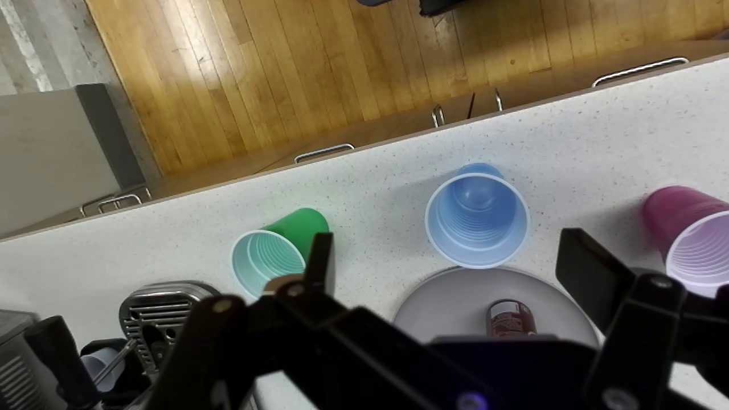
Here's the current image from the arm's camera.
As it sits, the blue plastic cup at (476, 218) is 11.9 cm tall.
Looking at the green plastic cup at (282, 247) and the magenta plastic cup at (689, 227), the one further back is the green plastic cup.
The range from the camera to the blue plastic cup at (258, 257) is 50.2 cm.
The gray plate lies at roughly 53.7 cm from the camera.
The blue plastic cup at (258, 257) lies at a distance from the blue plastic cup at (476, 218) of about 26.1 cm.
